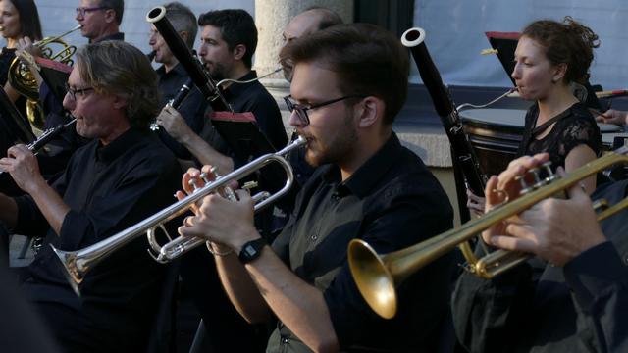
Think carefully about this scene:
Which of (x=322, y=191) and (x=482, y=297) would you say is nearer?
(x=482, y=297)

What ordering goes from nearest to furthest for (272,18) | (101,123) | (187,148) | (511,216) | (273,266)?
(511,216)
(273,266)
(101,123)
(187,148)
(272,18)

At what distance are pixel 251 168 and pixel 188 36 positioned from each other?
3.02m

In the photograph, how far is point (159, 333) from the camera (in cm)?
311

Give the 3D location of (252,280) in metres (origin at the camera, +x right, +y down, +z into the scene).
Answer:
(-0.17, 0.29, 2.65)

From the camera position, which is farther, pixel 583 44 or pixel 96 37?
pixel 96 37

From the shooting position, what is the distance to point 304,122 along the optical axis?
258 centimetres

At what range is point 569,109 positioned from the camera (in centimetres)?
376

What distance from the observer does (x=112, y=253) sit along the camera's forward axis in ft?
9.95

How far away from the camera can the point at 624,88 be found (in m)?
5.80

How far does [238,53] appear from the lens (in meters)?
4.92

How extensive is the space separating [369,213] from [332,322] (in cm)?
31

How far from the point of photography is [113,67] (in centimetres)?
351

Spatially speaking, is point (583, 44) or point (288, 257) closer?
point (288, 257)

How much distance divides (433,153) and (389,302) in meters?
3.66

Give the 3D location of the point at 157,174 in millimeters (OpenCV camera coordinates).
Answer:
(-530, -8, 3281)

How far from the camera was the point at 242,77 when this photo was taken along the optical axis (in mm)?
4785

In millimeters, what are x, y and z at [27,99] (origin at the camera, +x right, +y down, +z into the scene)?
(-1690, -455, 5727)

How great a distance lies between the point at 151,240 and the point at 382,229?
766 mm

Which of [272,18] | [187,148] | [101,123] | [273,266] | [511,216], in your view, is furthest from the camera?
[272,18]

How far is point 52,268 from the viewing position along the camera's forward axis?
3287 mm

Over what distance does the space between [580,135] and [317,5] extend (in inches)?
100

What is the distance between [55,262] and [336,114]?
1.25m
